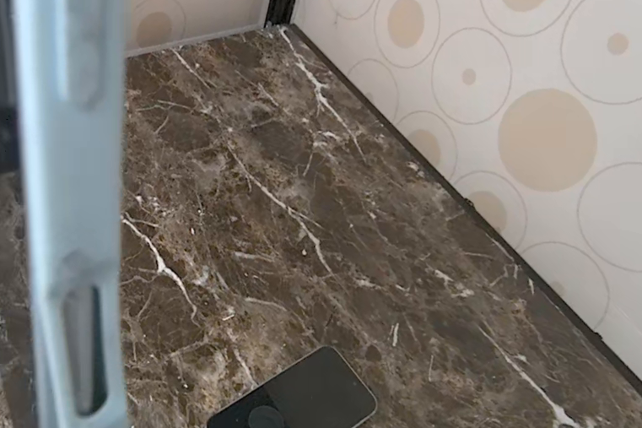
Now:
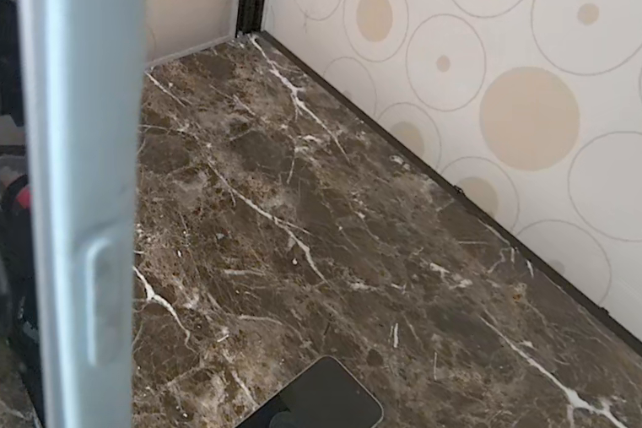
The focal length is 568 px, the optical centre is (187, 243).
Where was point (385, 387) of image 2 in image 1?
[381, 383]
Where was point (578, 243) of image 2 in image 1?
[580, 267]
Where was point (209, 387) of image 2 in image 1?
[211, 362]
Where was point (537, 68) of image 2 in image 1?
[561, 92]
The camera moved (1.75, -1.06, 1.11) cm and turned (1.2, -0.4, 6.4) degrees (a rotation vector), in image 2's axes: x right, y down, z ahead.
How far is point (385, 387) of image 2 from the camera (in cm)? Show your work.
Same point in image 1: (381, 383)
Lens distortion: small, but non-square pixels can throw off triangulation
Depth by eye: about 50.7 cm
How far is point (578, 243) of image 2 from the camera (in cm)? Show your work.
Same point in image 1: (580, 267)
Lens distortion: small
With the camera's turn undone = (580, 267) rotated by (-1.2, 0.4, -6.4) degrees = (587, 235)
Parallax in x = 587 - 578 = 9 px, too small to triangulate
Depth by eye: about 60.0 cm
